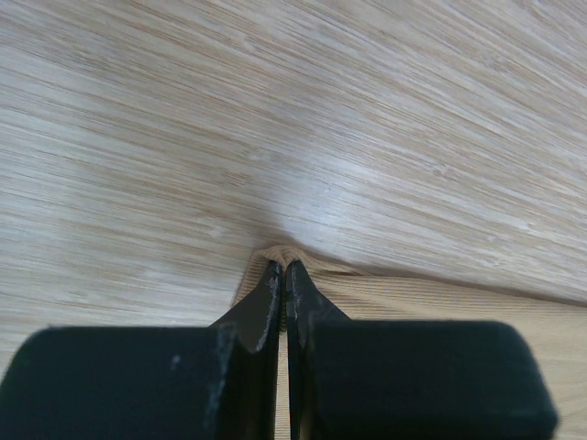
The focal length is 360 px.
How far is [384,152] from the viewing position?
144 mm

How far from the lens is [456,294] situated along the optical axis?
185 mm

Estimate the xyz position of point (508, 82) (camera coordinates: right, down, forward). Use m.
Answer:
(0.087, -0.057, 0.145)

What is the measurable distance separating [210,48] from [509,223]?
0.16 metres

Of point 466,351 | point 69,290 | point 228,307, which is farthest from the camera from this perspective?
point 228,307

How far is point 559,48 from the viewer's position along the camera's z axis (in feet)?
0.47

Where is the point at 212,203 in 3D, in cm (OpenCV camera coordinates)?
(-3.1, -0.7, 13.6)

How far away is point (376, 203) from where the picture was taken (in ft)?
0.50

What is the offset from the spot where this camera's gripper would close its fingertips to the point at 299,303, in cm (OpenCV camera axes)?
(0.5, 0.3, -5.4)

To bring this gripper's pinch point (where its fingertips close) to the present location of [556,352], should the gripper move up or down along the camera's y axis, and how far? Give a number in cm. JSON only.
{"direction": "down", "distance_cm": 6.6}

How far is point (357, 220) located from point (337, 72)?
6.0 cm

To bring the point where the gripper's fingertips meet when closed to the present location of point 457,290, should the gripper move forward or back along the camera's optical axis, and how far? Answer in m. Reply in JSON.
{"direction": "forward", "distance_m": 0.036}

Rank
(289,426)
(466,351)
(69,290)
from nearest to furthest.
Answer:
(466,351), (289,426), (69,290)

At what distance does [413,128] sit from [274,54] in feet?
0.20

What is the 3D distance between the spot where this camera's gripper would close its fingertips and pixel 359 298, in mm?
44

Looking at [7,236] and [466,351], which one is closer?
[466,351]

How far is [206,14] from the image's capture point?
110 millimetres

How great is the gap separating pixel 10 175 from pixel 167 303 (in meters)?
0.07

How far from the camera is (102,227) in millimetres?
129

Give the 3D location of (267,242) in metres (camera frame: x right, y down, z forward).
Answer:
(-0.011, 0.008, 0.148)

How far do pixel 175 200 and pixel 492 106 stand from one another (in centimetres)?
13.3

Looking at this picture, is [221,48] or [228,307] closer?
[221,48]

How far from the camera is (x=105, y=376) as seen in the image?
31 mm

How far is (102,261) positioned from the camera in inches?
5.28

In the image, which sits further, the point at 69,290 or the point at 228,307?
the point at 228,307

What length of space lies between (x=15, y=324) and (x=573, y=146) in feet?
0.82

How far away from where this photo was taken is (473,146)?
0.503 ft
